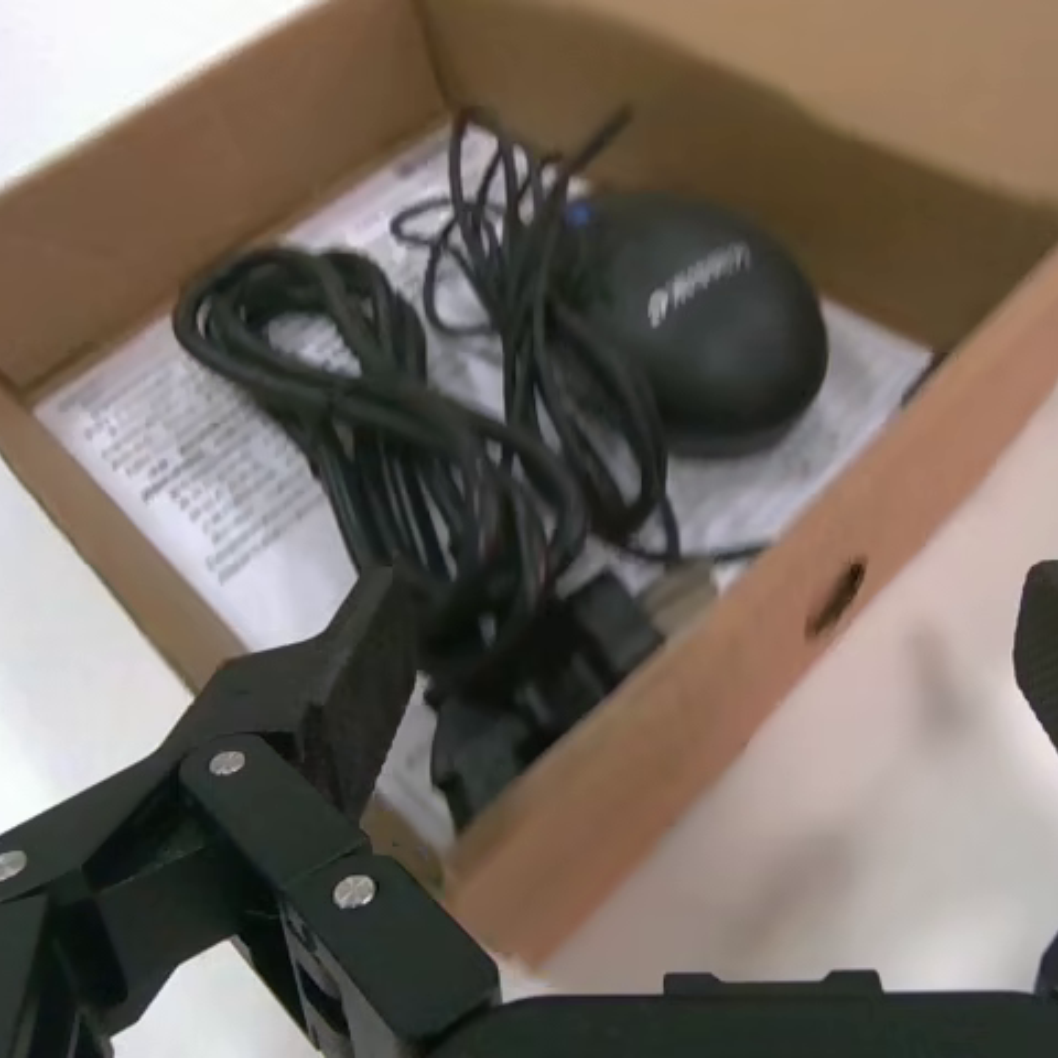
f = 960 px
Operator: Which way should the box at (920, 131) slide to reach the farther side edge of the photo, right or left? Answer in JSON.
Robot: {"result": "left"}
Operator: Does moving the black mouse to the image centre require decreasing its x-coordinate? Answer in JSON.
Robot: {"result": "yes"}
